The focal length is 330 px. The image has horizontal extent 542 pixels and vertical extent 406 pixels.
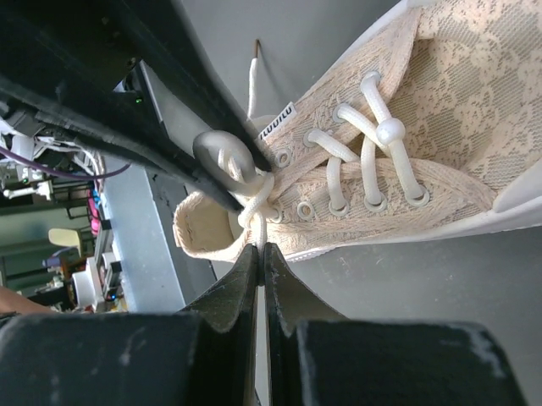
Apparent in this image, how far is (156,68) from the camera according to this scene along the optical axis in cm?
10.1

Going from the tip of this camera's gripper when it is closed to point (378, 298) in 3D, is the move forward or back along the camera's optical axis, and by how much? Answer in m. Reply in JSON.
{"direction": "forward", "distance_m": 0.055}

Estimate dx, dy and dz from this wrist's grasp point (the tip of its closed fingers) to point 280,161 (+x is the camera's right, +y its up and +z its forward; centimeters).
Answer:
(0.8, 4.1, 0.3)

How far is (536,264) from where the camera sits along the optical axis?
0.134 m

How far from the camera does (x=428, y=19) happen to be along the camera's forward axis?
10.9cm

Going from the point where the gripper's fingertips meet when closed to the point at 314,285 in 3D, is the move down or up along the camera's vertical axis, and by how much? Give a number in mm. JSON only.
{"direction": "down", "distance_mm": 40}

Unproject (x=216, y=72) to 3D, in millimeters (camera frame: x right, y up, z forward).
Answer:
(-53, 131, 323)

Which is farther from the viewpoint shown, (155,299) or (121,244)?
(121,244)

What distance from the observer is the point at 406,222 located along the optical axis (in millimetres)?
125

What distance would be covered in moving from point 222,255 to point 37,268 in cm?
578.7

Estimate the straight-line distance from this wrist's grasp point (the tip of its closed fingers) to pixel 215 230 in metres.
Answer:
0.091

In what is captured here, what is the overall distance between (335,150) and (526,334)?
11.4 cm

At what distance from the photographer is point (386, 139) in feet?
0.375

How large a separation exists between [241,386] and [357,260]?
16.4 centimetres

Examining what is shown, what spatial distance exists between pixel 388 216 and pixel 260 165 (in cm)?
5.3

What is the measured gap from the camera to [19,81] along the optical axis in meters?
0.085

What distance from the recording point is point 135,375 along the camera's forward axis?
0.031 meters

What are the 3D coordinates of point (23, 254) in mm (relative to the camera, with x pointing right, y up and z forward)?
(-3572, -698, 4729)

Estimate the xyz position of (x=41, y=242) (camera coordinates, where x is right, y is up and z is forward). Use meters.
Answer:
(-3.373, -0.539, 4.834)

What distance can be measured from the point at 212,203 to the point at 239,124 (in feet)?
0.390

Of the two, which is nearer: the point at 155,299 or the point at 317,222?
the point at 317,222

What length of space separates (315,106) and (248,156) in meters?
0.046

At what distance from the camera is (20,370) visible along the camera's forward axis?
0.031 meters

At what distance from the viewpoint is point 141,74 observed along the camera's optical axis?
0.499m

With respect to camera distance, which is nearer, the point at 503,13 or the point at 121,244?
the point at 503,13

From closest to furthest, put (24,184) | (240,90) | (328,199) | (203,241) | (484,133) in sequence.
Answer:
1. (484,133)
2. (328,199)
3. (203,241)
4. (240,90)
5. (24,184)

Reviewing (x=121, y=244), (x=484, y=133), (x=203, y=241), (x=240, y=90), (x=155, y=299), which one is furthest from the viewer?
(x=121, y=244)
